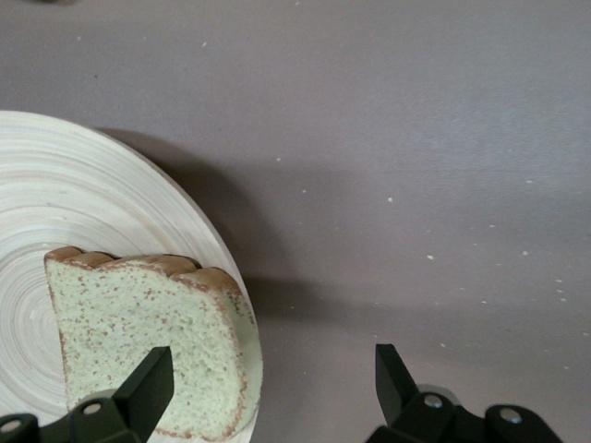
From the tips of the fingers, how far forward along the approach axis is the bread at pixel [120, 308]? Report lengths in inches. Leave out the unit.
2.1
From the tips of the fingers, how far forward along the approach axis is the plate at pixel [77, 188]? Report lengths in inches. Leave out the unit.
2.4
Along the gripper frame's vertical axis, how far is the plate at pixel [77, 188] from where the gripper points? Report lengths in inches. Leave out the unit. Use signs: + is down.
-2.9
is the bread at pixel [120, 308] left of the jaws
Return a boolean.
True
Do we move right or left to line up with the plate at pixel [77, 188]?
left
